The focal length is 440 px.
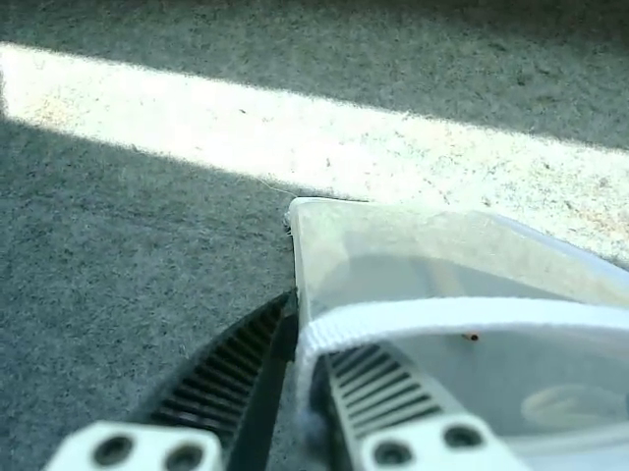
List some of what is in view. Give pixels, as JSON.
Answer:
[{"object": "white zip band", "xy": [442, 314]}]

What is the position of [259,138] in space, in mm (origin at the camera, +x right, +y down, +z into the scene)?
(-37, -67, 310)

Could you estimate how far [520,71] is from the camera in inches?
12.92

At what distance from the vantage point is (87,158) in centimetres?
30.4

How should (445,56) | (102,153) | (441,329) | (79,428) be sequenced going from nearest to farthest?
(441,329)
(79,428)
(102,153)
(445,56)

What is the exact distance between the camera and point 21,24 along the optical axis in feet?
1.104

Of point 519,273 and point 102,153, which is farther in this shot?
point 102,153

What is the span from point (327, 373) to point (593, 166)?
0.962 ft

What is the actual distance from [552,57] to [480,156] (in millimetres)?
103

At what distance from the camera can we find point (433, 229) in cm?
28.4

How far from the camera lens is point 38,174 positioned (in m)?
0.301

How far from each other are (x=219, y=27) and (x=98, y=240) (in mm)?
180

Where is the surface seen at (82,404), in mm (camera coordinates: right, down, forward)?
(-134, 98, 259)

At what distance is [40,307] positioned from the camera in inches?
10.81

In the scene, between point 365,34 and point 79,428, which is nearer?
point 79,428

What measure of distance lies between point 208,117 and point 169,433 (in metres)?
0.271

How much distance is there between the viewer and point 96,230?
0.950 feet

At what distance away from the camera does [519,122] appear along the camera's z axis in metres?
0.316
